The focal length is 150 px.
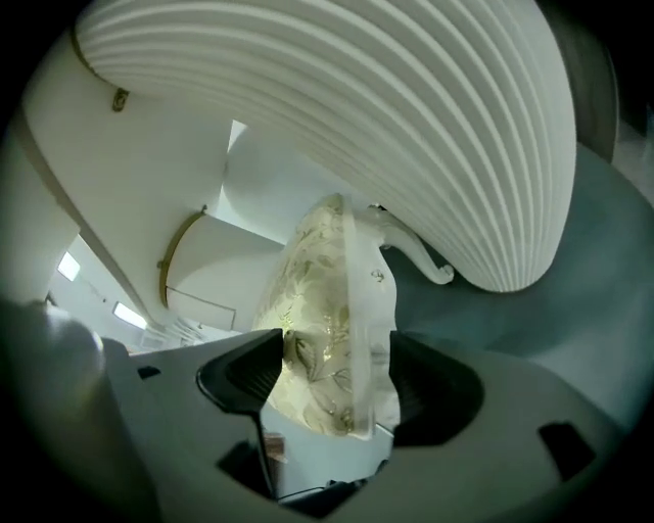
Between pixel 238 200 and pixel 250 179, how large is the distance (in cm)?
13.3

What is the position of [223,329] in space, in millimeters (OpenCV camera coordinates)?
(-355, 233, 426)

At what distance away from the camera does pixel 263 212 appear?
26.74 inches

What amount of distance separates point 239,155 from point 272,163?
13.7cm

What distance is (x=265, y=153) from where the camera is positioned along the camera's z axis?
0.48 metres

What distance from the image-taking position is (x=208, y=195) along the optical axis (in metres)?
0.49

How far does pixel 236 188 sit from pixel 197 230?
30.2 centimetres

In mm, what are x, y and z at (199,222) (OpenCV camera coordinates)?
(-409, -117, 392)

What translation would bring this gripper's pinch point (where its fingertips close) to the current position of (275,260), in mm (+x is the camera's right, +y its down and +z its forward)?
(-170, -48, 373)

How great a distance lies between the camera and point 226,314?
0.39 meters

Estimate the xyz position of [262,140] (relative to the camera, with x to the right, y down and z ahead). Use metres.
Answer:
(-0.241, -0.420, 0.440)

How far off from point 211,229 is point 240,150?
0.32 m

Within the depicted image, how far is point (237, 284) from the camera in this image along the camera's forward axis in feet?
1.31

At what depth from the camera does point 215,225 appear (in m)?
0.42

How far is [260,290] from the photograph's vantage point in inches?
17.02

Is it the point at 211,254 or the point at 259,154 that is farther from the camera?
the point at 259,154

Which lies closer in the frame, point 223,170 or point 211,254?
point 211,254

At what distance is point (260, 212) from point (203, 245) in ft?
1.18

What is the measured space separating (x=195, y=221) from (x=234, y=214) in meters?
0.31

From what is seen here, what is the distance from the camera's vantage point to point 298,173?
543 millimetres

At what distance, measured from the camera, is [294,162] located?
51.0 cm

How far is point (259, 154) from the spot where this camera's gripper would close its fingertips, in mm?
633
